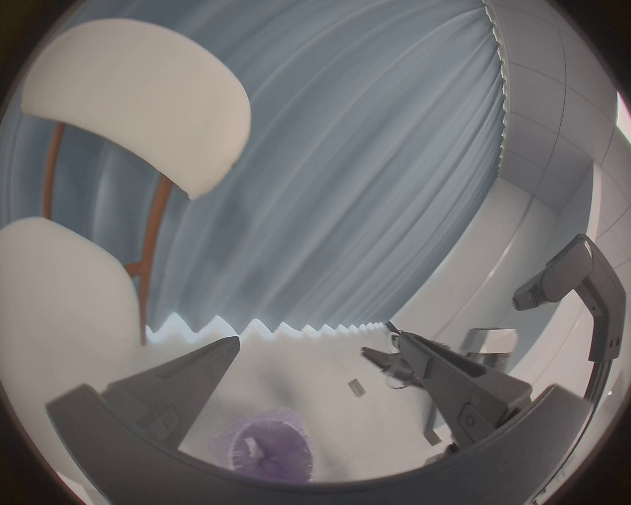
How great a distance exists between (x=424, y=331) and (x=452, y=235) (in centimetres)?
120.0

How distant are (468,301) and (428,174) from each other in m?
1.794

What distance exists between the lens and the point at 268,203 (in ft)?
1.361

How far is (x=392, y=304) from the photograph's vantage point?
166.4 cm

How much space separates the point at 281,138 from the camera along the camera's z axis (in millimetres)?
369

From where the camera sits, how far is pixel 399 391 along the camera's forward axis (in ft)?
3.451

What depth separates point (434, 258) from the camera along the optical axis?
59.15 inches

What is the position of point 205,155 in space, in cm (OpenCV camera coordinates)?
(-12.3, -10.8, 15.3)

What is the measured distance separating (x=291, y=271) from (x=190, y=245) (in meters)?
0.337

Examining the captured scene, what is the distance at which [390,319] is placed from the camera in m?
2.075

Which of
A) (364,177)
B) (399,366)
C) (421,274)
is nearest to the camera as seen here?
(399,366)

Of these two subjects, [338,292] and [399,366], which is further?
[338,292]

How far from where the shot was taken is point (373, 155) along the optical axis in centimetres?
48.9

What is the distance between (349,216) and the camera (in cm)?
69.0

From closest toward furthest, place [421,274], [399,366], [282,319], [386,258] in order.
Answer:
[399,366]
[282,319]
[386,258]
[421,274]

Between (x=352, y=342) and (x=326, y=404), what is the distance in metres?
0.692

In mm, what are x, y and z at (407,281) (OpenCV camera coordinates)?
(837, 266, 1435)

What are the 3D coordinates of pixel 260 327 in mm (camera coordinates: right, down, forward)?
(-305, 413, 868)

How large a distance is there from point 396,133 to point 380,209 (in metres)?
0.300

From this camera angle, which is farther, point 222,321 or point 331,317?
point 331,317

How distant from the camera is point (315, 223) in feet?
1.820

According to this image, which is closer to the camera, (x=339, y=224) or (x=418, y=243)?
(x=339, y=224)

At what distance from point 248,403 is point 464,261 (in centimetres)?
240.7
